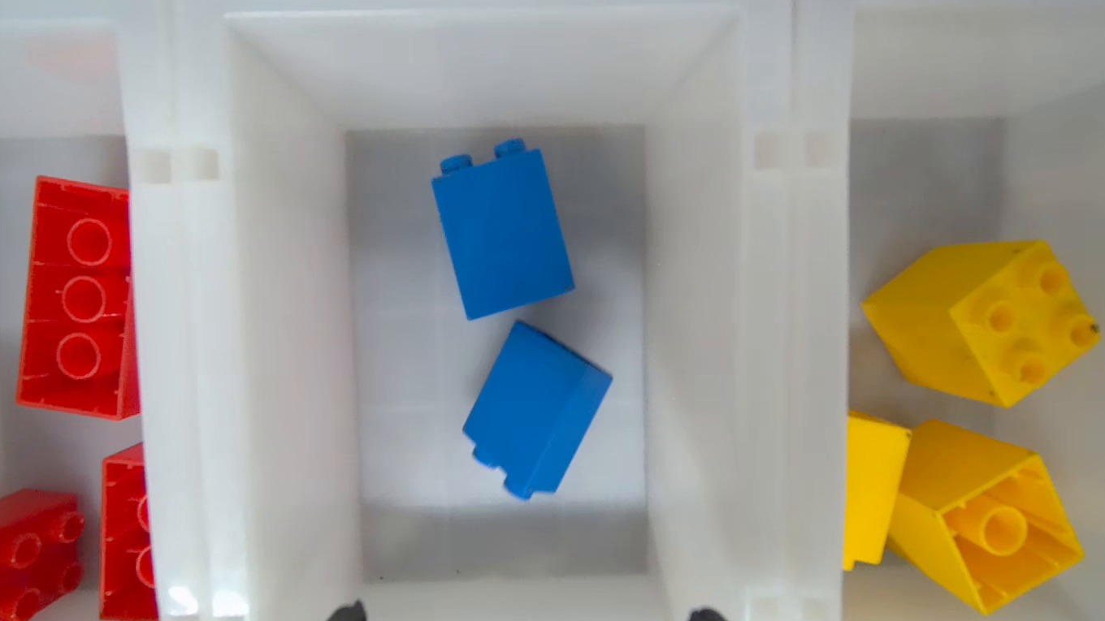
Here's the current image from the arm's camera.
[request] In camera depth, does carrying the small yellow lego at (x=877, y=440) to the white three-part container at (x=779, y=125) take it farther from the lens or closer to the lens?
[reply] closer
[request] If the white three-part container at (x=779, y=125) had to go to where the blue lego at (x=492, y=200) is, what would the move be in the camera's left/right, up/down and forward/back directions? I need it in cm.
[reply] 5.9cm left, 0.5cm down, 4.3cm forward
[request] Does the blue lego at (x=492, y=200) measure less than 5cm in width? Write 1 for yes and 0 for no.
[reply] 1
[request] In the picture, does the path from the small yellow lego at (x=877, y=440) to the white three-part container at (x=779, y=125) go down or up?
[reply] up
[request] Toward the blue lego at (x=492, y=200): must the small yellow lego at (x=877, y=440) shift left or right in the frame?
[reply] left
